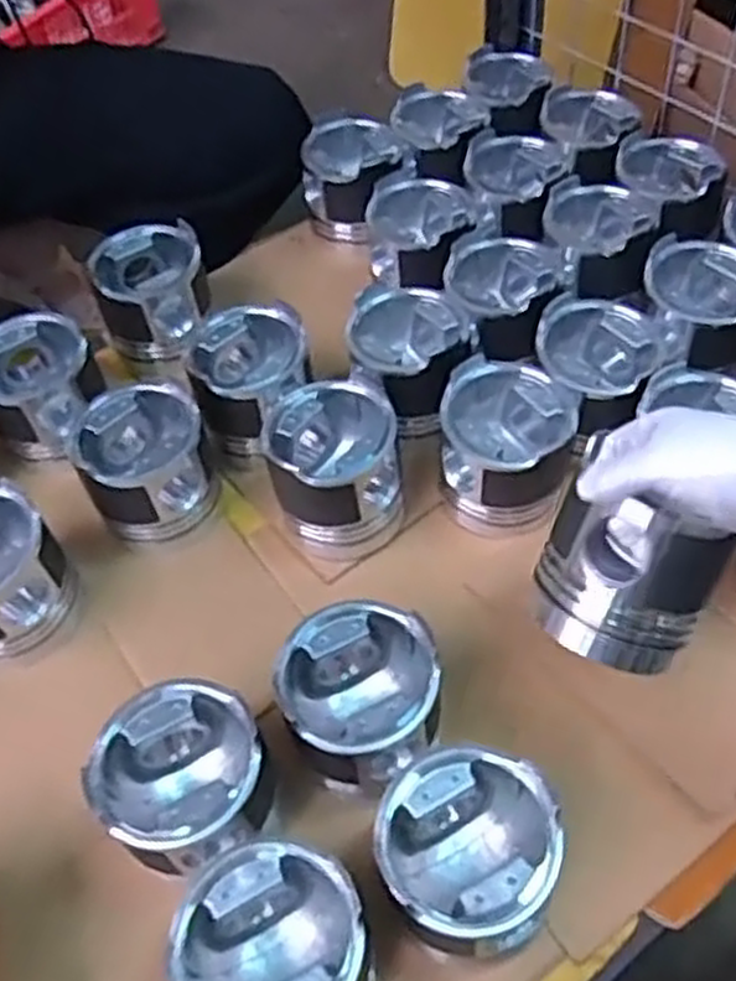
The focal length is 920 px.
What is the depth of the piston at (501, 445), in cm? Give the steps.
Edge pixels: (509, 363), (509, 530)
Physical size ≈ 12.7 cm
Size in the image = 530 - 363 = 167 px
Distance = focal length * physical size / size in the image = 920 * 12.7 / 167 = 70.0 cm
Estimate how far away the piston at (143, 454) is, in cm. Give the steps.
Edge pixels: (143, 383), (143, 543)
Physical size ≈ 12.4 cm
Size in the image = 543 - 383 = 160 px
Distance = focal length * physical size / size in the image = 920 * 12.4 / 160 = 71.3 cm
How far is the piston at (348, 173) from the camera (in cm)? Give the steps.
Edge pixels: (353, 116), (353, 243)
Physical size ≈ 12.6 cm
Size in the image = 243 - 116 = 127 px
Distance = focal length * physical size / size in the image = 920 * 12.6 / 127 = 91.3 cm
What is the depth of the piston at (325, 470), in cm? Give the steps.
Edge pixels: (332, 380), (332, 559)
Physical size ≈ 13.7 cm
Size in the image = 559 - 380 = 179 px
Distance = focal length * physical size / size in the image = 920 * 13.7 / 179 = 70.4 cm
